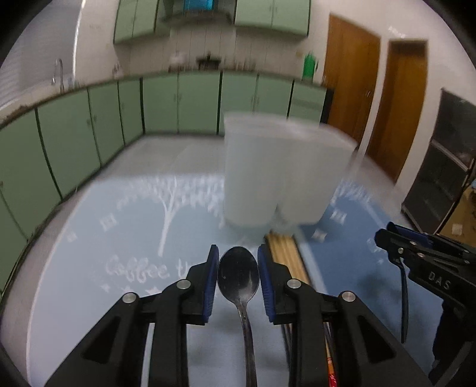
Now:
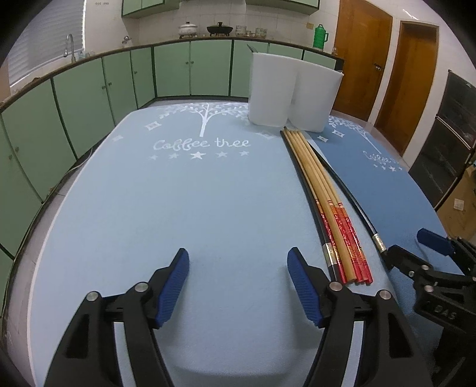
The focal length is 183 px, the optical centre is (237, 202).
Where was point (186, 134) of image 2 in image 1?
[143, 247]
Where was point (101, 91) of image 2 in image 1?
[86, 125]
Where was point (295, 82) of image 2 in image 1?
[287, 168]
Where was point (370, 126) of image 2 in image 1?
[361, 155]
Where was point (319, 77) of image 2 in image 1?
[323, 158]
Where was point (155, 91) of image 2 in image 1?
[143, 127]
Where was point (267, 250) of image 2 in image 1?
out of view
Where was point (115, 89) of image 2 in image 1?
[101, 124]
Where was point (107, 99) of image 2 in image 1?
[93, 135]
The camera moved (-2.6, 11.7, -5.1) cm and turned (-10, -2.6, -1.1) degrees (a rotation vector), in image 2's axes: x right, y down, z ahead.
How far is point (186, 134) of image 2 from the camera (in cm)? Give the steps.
Same point in image 1: (143, 247)
Lens distortion: too large to triangulate
Depth ≈ 24.8 cm
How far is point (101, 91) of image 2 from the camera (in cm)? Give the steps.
Same point in image 1: (86, 125)
Lens distortion: too large to triangulate
Depth ≈ 92.8 cm
